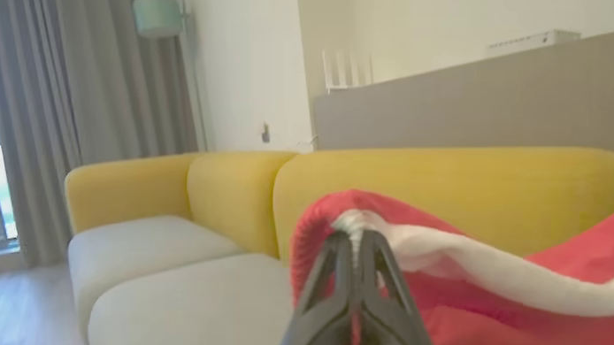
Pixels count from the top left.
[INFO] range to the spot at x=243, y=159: 6.1 ft
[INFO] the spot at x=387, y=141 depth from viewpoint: 4.7 ft
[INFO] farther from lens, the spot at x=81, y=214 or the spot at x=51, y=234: The spot at x=51, y=234
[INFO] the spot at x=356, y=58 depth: 6.3 ft
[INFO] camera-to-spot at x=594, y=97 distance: 2.7 ft
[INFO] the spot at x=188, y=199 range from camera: 8.6 ft
